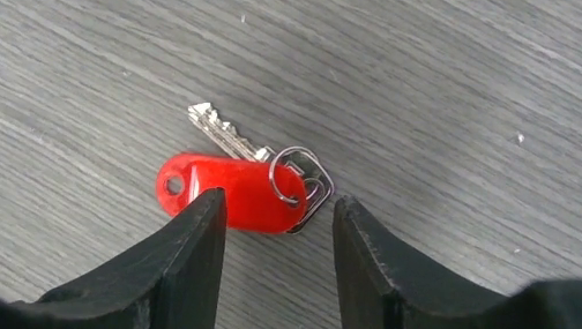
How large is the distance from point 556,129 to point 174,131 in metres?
0.122

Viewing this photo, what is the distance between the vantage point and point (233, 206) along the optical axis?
15.7 cm

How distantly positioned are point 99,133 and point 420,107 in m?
0.105

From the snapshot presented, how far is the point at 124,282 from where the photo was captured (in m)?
0.082

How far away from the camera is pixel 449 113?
15.9cm

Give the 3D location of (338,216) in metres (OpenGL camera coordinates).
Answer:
(0.012, -0.013, -0.129)

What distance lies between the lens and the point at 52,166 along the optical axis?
0.544ft

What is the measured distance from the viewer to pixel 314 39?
160 millimetres

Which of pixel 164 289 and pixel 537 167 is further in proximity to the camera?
pixel 537 167

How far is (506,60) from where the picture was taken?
0.157 m

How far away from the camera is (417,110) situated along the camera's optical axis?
0.159 meters

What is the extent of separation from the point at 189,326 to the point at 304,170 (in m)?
0.075

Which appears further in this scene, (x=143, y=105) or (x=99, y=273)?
(x=143, y=105)

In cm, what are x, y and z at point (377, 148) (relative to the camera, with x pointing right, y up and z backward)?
(2.8, 0.5, -16.0)

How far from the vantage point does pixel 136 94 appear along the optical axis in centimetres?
16.4

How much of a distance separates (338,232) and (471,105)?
0.064 m

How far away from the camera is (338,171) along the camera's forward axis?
16.1 centimetres

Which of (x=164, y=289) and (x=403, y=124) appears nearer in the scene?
(x=164, y=289)

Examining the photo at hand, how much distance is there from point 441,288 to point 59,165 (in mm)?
134

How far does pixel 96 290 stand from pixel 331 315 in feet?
0.328

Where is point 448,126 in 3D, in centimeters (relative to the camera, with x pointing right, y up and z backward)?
(5.0, 1.2, -15.9)
